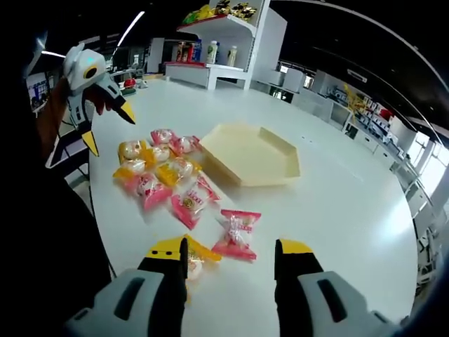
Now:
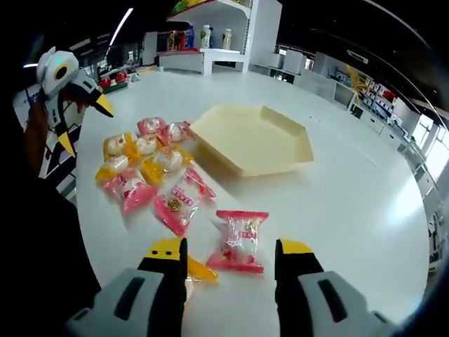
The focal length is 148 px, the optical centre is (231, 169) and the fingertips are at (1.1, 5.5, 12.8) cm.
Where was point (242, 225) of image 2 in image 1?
[240, 221]
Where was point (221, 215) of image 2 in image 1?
[224, 213]
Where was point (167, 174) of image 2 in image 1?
[180, 179]
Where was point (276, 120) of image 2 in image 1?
[272, 140]
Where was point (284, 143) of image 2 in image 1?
[277, 160]
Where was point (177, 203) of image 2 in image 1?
[191, 202]
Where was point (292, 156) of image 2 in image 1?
[283, 171]
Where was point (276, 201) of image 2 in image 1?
[267, 206]
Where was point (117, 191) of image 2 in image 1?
[137, 189]
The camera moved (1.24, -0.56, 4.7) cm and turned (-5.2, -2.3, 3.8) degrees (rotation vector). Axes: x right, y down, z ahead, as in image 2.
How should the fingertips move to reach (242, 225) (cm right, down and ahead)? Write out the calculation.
Match in image 1: (240, 221)
Lens distortion: small
With the camera's turn undone = (240, 221) rotated by (5.2, 2.3, -3.8) degrees = (249, 206)
Disparity in y = 206 - 225 = -19 px
Pixels from centre = 206 - 169 = 37 px
Depth = (focal length * move down - pixels from centre * move ahead) / disparity = (148 * (-0.56) - 37 * 4.7) / (-19) = (-82.88 - 173.9) / (-19) = -256.78 / (-19) = 13.5 cm
Right of the camera: about 1.1 cm
Down from the camera: about 5.4 cm
From the fingertips = (right, down, depth) - fingertips = (1.1, 5.4, 13.5) - (1.1, 5.5, 12.8) = (0.0, -0.1, 0.7) cm
If I closed now, would that point be between the fingertips? maybe
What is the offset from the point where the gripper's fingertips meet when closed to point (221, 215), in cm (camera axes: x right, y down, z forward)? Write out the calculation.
Match in image 1: (224, 213)
Lens distortion: small
With the camera's turn undone = (224, 213) rotated by (5.2, 2.3, -3.8) degrees = (232, 199)
Disparity in y = 199 - 215 = -16 px
Pixels from centre = 199 - 169 = 30 px
Depth = (focal length * move down - pixels from centre * move ahead) / disparity = (148 * (-0.56) - 30 * 4.7) / (-16) = (-82.88 - 141) / (-16) = -223.88 / (-16) = 14.0 cm
Right of the camera: about -1.0 cm
Down from the camera: about 4.5 cm
From the fingertips = (right, down, depth) - fingertips = (-1.0, 4.5, 14.0) - (1.1, 5.5, 12.8) = (-2.1, -1.0, 1.2) cm
If I closed now, would that point be between the fingertips? maybe
